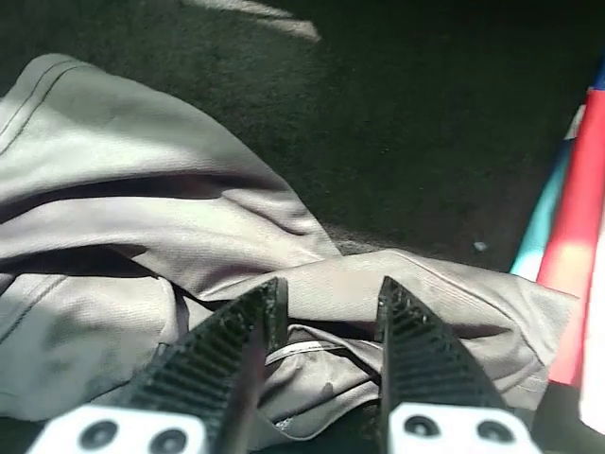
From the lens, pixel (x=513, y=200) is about 262 mm away.
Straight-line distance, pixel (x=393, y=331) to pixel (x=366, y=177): 166 mm.
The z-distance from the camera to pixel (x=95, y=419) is 75 mm.
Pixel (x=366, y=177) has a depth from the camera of 264 mm.
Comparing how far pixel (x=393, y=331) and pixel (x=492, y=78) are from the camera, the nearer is pixel (x=393, y=331).
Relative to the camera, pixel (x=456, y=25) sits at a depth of 267 mm.
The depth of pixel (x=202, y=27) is 267 mm.
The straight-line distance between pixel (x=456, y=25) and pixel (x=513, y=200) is 114 mm.
